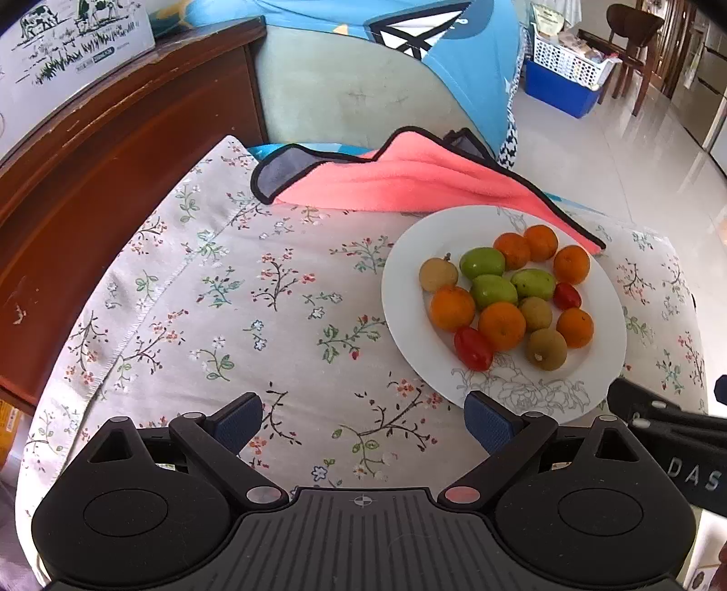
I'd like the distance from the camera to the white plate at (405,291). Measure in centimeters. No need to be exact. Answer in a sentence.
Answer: Measured from the camera, the white plate at (405,291) is 25 cm away.
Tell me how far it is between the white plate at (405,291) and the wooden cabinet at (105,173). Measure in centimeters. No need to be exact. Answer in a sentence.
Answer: The vector from the white plate at (405,291) to the wooden cabinet at (105,173) has a length of 28 cm.
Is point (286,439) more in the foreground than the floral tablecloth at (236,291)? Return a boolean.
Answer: True
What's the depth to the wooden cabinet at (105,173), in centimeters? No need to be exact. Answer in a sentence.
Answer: Relative to the camera, the wooden cabinet at (105,173) sits at a depth of 21 cm.
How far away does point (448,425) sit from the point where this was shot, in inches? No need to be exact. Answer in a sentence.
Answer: Measured from the camera, point (448,425) is 8 in away.
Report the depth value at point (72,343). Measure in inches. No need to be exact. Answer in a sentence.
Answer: From the lens, point (72,343) is about 8 in away.
